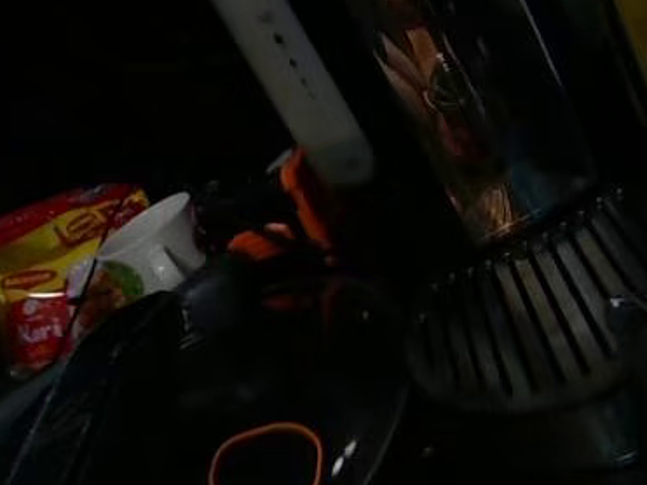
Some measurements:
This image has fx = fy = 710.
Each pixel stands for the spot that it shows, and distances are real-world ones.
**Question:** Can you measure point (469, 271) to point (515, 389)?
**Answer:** Approximately 0.079 metres.

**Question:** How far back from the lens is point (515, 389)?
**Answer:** Depth: 0.240 metres.

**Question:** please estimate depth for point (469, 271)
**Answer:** Looks like 0.310 metres.

